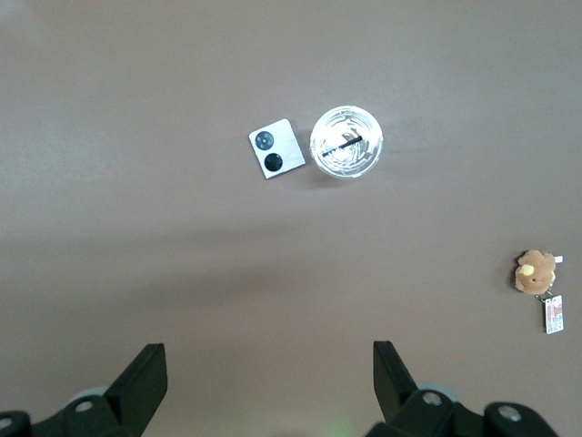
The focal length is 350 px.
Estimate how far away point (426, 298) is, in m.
0.66
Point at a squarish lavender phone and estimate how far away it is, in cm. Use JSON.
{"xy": [277, 150], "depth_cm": 61.7}
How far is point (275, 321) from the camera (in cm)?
67.0
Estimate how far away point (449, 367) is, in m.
0.67
